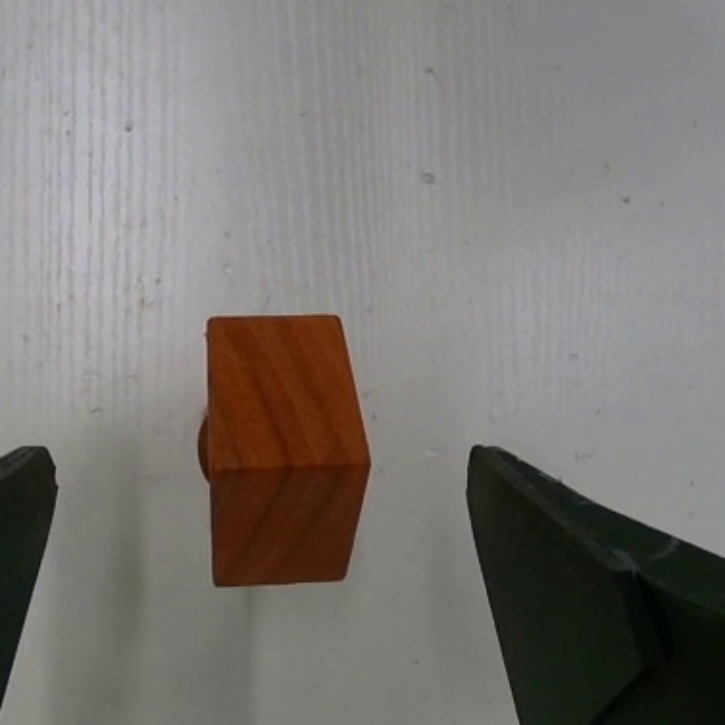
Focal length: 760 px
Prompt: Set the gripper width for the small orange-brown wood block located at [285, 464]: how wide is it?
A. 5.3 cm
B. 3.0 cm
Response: B.

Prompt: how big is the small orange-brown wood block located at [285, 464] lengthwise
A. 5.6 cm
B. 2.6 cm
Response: A.

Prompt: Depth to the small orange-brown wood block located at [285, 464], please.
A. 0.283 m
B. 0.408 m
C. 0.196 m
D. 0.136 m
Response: D.

